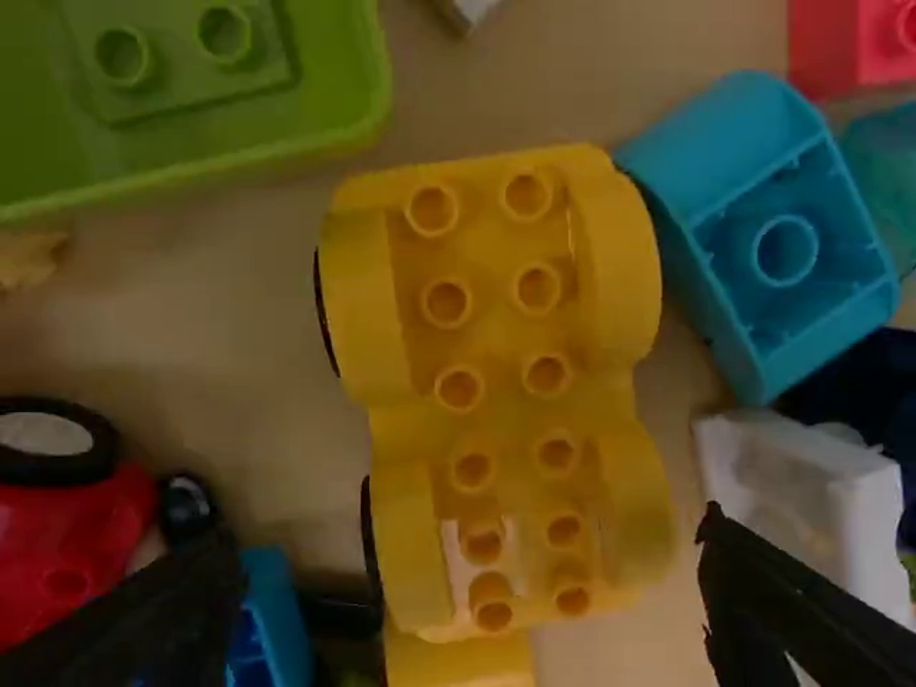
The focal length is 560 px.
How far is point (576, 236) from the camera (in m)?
0.103
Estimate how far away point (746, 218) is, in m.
0.110
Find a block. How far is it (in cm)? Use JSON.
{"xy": [777, 264], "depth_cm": 11.2}
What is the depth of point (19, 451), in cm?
10.1
